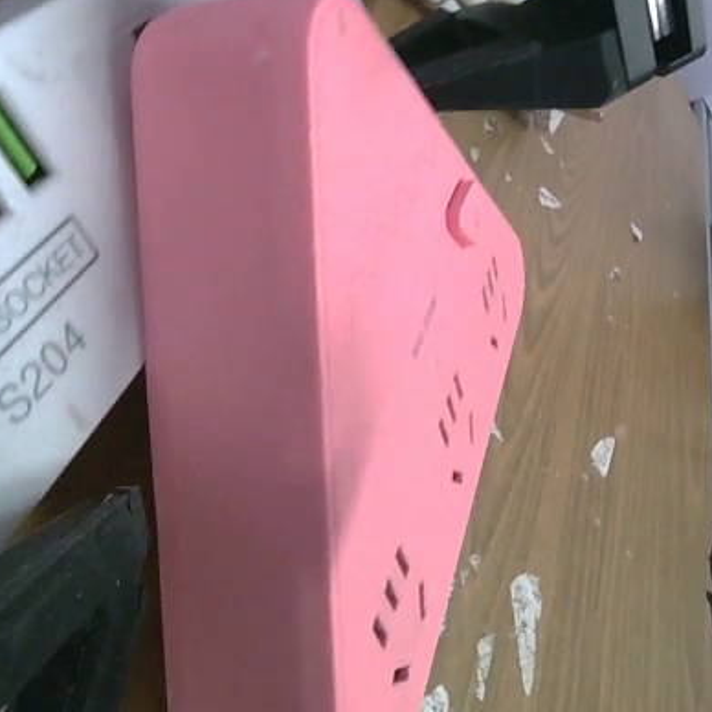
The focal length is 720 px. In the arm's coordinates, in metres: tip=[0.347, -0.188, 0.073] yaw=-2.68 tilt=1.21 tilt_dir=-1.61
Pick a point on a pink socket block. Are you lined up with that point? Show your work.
Pink socket block: at (333, 263)
Where the gripper would land, going straight down: (359, 547)
Error right in the picture ≈ -0.018 m
Error up in the picture ≈ 0.034 m
Picture right, in the arm's axes = (cos(yaw), sin(yaw)) = (cos(-2.68), sin(-2.68)) = (-0.895, -0.445)
Picture up, in the arm's axes = (-sin(yaw), cos(yaw)) = (0.445, -0.895)
Move = error right × picture right + error up × picture up = -0.018 × (-0.895, -0.445) + 0.034 × (0.445, -0.895) = (0.031, -0.022) m
New position = tip + move = (0.347, -0.188) + (0.031, -0.022) = (0.378, -0.210) m
Distance to move = √(0.031² + (-0.022)²) = 0.038 m
Lined up (within 0.02 m)? 0.038 ≥ 0.02, so no
